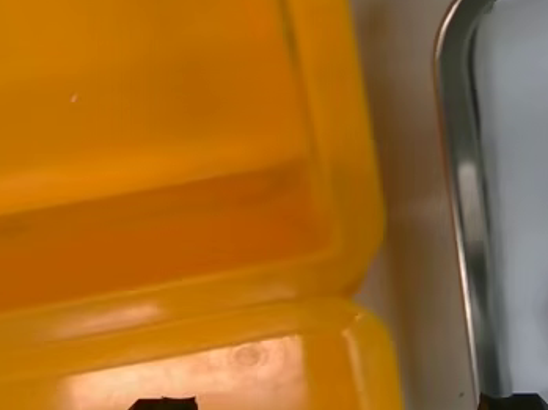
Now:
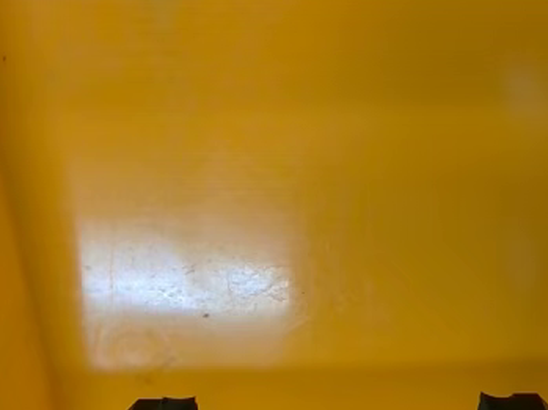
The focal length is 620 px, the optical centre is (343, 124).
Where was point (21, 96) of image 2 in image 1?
out of view
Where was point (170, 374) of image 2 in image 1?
out of view
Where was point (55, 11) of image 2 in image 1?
out of view
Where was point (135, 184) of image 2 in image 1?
out of view
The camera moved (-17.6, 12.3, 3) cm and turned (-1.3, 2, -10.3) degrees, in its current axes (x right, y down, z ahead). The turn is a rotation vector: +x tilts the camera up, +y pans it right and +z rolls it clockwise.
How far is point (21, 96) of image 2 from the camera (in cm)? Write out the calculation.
Same point in image 1: out of view, so can't triangulate
Depth by eye ≈ 25.8 cm
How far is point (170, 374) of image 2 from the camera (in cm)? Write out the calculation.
Same point in image 1: out of view, so can't triangulate
Depth by eye ≈ 32.0 cm
